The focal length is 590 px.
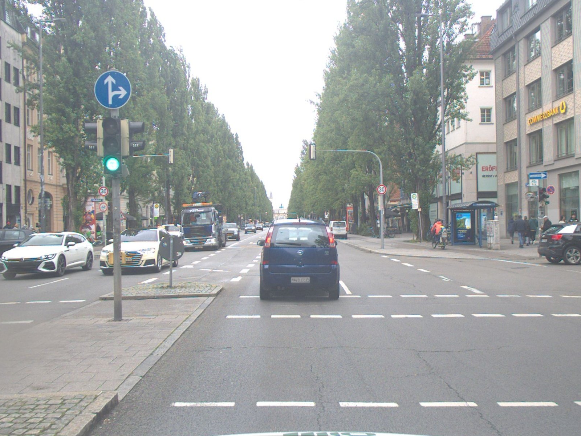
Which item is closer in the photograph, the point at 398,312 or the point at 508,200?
the point at 398,312

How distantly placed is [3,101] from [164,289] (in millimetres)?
42835

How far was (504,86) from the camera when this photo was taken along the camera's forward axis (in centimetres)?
4607

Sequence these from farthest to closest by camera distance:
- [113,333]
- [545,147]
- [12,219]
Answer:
[12,219] > [545,147] > [113,333]

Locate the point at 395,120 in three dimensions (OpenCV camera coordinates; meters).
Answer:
(7.95, -7.04, 44.06)

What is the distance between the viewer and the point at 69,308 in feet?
38.5

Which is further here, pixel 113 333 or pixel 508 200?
pixel 508 200

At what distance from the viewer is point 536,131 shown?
40.4m

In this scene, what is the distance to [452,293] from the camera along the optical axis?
1347 cm

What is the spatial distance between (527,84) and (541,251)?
23996 mm

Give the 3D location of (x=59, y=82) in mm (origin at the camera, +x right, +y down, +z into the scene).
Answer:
(-16841, -9392, 42913)

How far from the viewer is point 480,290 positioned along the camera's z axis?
545 inches

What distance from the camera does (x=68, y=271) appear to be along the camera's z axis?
19994 mm

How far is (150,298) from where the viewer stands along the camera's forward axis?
12.5 meters

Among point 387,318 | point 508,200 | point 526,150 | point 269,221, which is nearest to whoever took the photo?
point 387,318

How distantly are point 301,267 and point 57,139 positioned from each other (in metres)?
35.4

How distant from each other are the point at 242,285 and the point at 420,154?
30358 mm

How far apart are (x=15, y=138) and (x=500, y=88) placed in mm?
41390

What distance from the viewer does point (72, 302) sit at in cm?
1272

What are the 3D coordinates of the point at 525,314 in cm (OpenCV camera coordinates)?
(410, 160, 1016)

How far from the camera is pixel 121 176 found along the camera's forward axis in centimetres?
5420

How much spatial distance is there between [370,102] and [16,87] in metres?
31.5

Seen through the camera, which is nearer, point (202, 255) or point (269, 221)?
point (269, 221)
